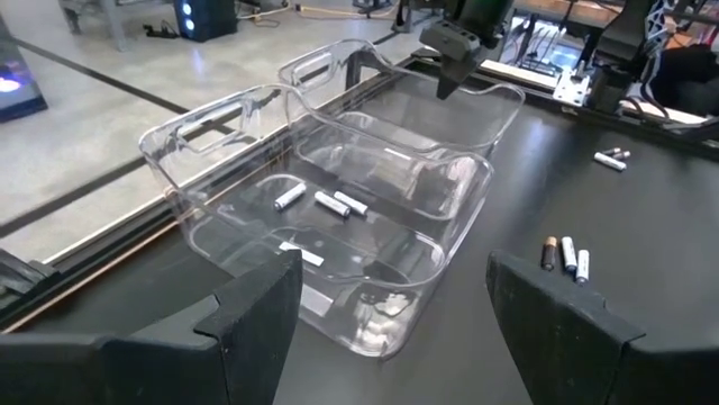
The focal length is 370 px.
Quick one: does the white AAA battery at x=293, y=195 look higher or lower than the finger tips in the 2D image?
Higher

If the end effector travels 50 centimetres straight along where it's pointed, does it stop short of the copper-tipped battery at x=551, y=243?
No

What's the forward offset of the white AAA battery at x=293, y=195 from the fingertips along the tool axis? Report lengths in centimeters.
28.6 centimetres

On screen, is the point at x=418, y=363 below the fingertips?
Yes

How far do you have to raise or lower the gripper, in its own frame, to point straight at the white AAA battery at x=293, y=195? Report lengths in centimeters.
Down by 7.0 centimetres

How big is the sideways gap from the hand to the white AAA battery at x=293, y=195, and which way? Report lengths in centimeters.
Left by 8.8 centimetres

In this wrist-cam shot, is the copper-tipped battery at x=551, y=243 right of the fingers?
Yes

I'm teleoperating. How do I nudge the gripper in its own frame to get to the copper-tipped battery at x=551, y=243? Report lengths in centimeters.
Right by 18.8 centimetres, down by 11.2 centimetres and forward by 25.1 centimetres

